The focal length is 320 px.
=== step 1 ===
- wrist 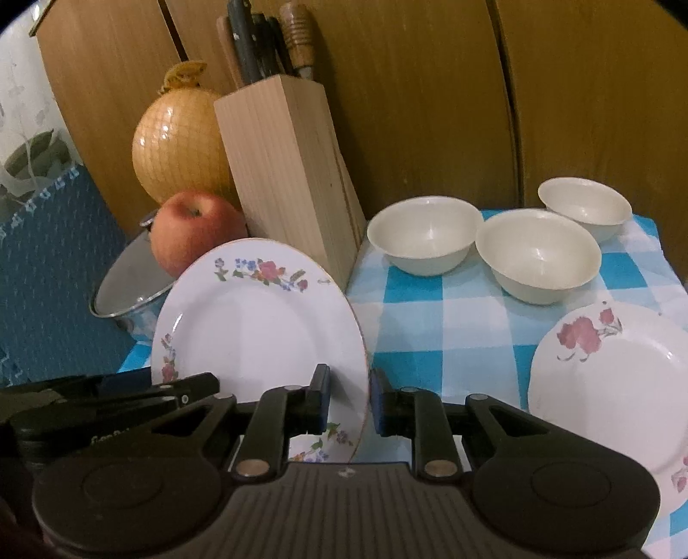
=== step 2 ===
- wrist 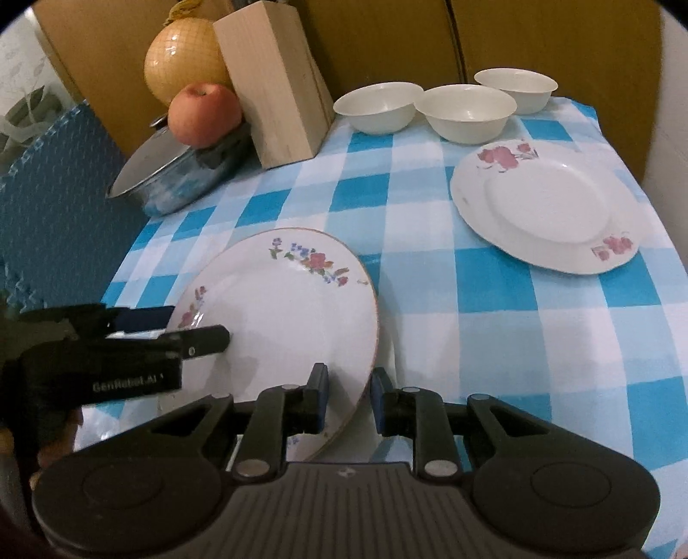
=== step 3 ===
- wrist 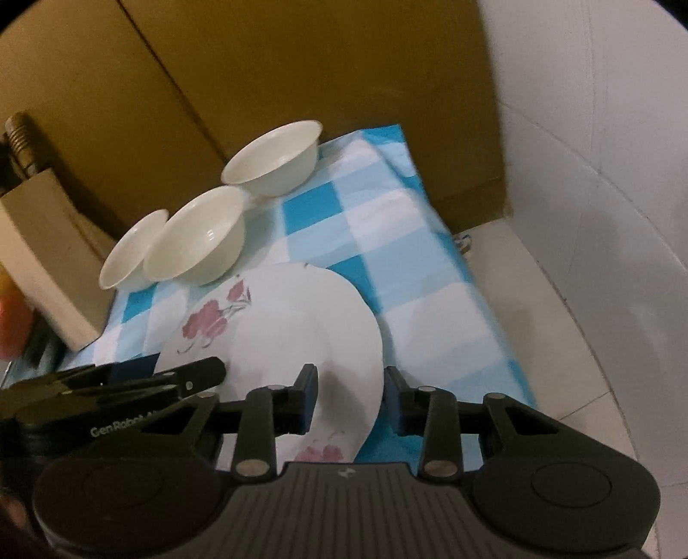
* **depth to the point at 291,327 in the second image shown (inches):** 7
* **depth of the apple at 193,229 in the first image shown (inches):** 9
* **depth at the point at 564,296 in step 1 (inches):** 9
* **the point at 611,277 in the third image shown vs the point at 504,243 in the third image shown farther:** point at 504,243 in the third image shown
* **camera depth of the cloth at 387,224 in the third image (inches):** 10
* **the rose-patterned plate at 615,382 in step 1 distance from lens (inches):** 7
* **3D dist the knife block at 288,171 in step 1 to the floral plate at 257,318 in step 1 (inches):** 6
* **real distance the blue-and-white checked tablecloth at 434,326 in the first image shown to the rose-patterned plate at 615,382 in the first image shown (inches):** 6
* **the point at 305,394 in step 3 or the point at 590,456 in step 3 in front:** point at 590,456 in step 3
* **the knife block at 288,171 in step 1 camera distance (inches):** 10
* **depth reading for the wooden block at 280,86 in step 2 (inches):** 12
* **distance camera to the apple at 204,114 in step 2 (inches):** 11
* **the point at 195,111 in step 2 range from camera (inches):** 11
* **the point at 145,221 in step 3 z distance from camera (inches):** 13
